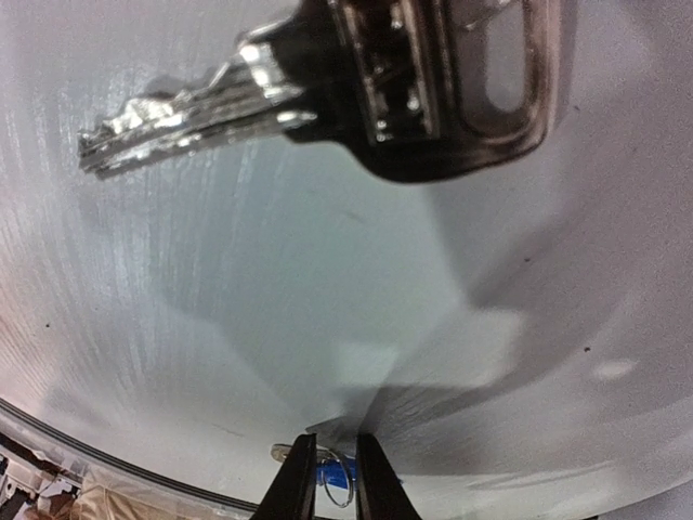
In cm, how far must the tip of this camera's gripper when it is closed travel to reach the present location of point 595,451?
8.9

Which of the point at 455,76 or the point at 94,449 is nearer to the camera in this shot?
the point at 455,76

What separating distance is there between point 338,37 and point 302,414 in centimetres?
7.5

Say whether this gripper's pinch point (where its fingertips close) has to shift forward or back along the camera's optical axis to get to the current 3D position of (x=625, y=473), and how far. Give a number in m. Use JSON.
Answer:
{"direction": "forward", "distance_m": 0.034}

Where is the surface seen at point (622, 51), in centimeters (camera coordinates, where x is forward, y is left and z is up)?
(2.2, -2.5, 1.8)

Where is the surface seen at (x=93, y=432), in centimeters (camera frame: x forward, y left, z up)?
(15.6, 13.2, -9.3)

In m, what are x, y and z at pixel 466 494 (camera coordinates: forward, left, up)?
(0.138, -0.058, -0.106)

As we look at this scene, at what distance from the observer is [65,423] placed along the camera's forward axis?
0.164 meters

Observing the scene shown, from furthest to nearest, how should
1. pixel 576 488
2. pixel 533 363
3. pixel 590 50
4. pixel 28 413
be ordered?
1. pixel 28 413
2. pixel 576 488
3. pixel 533 363
4. pixel 590 50

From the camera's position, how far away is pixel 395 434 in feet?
0.271

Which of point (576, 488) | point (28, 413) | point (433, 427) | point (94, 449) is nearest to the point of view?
point (433, 427)

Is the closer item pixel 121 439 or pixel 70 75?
pixel 70 75

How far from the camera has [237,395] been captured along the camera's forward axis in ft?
0.248

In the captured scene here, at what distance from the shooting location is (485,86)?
0.028 m

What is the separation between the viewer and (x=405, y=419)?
0.075 metres

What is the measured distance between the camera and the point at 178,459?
0.152 m

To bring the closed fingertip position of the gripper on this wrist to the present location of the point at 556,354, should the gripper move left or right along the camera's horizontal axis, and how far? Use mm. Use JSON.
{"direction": "right", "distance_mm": 37}

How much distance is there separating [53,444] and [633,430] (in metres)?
0.419

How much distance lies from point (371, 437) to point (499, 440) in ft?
0.112

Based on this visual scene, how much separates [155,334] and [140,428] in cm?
9.1

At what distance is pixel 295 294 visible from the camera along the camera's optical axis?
0.048m

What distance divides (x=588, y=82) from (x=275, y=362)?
0.060 meters

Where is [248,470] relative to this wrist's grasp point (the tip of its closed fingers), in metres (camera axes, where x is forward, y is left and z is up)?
(0.044, 0.038, -0.037)

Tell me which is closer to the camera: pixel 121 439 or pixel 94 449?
pixel 121 439

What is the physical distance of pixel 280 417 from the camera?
0.270 feet

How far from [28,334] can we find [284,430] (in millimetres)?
78

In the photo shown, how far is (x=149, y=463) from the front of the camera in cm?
18.1
